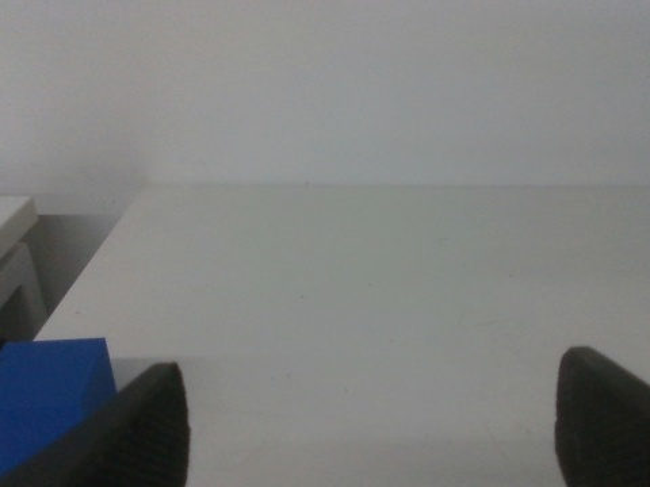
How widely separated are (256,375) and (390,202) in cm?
28.0

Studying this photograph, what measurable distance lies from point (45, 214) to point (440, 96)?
0.435 meters

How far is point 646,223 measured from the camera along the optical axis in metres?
0.558

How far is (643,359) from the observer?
391 mm

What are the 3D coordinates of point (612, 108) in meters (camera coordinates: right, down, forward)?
(0.285, -0.134, 0.597)

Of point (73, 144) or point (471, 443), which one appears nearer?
point (471, 443)

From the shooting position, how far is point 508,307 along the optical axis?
0.447 metres

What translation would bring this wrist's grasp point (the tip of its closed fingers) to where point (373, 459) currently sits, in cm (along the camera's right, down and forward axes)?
(1.6, 8.5, 20.9)

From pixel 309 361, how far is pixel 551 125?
0.372 metres

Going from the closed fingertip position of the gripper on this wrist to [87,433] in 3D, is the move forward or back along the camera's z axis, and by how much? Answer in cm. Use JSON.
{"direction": "back", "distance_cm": 2.7}

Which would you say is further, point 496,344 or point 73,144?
point 73,144

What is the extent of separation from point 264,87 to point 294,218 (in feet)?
0.433

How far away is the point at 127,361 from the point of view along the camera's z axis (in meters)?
0.405

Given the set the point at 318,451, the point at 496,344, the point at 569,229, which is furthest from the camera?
the point at 569,229

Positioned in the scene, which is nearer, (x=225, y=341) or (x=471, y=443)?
(x=471, y=443)

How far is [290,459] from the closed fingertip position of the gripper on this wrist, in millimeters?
229

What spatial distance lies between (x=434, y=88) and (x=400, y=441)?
1.217 ft

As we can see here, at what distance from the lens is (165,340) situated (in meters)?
0.424

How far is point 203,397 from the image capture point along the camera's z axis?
37.4 cm

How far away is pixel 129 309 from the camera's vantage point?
1.502ft

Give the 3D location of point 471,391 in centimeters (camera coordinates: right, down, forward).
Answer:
(9.0, 9.1, 37.1)

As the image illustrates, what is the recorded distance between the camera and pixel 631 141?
2.011 feet

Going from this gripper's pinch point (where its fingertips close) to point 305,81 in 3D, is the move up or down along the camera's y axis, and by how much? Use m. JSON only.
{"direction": "up", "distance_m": 0.188}

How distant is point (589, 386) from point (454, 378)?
0.956ft

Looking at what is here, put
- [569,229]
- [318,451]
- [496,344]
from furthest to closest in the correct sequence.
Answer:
1. [569,229]
2. [496,344]
3. [318,451]

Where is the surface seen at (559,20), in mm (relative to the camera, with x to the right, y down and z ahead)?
(217, -206, 560)

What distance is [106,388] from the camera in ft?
1.107
